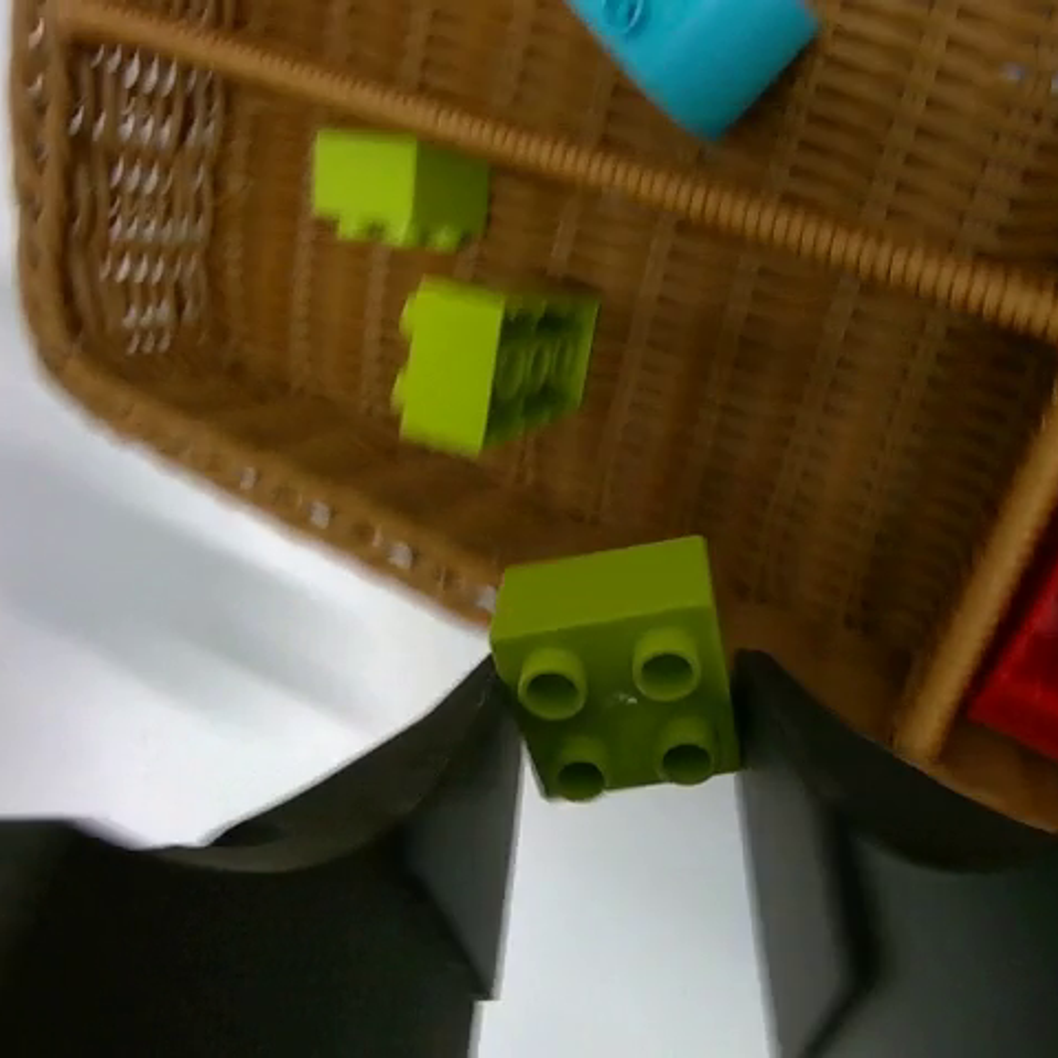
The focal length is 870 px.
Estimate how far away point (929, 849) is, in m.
0.065
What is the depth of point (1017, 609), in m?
0.169
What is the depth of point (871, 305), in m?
0.207
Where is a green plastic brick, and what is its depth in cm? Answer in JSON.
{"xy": [607, 640], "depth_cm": 11.9}
